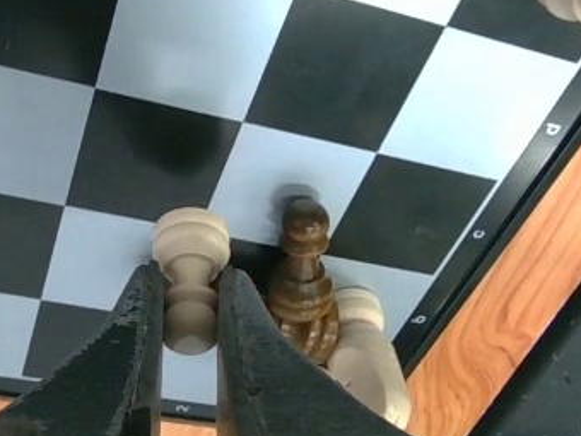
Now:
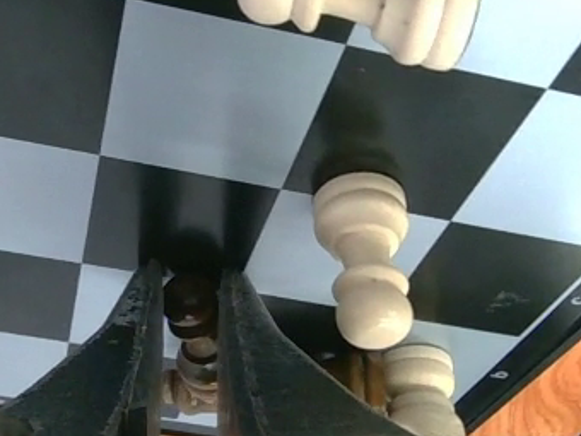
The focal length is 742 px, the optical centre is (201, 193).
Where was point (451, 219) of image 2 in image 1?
[378, 151]
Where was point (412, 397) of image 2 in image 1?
[350, 328]
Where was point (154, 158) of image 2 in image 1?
[140, 92]
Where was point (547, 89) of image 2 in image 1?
[446, 27]
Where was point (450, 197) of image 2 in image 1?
[376, 129]
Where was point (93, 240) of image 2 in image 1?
[78, 180]
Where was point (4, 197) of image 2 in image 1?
[5, 133]
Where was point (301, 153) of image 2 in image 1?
[260, 88]
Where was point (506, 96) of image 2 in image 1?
[416, 34]
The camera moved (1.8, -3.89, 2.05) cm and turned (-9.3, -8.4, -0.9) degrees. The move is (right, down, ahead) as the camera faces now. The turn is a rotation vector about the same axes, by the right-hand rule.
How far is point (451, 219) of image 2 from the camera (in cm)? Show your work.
In image 1: (378, 151)
Lens distortion: small
Without the rotation = (378, 151) rotated by (9.3, 8.4, 0.9) degrees = (506, 27)
Shift in y = 27 − 219 = -192 px
Pixels from centre = 27 − 193 = -166 px
Depth = (focal length × move down − pixels from centre × move ahead) / shift = (742 × (-3.89) − (-166) × 2.05) / (-192) = (-2886.38 − (-340.3)) / (-192) = -2546.08 / (-192) = 13.3 cm
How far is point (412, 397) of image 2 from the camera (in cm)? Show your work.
In image 1: (350, 328)
Lens distortion: small
Without the rotation = (350, 328) rotated by (9.3, 8.4, 0.9) degrees = (463, 212)
Shift in y = 212 − 397 = -185 px
Pixels from centre = 212 − 193 = 19 px
Depth = (focal length × move down − pixels from centre × move ahead) / shift = (742 × (-3.89) − 19 × 2.05) / (-185) = (-2886.38 − 38.95) / (-185) = -2925.33 / (-185) = 15.8 cm
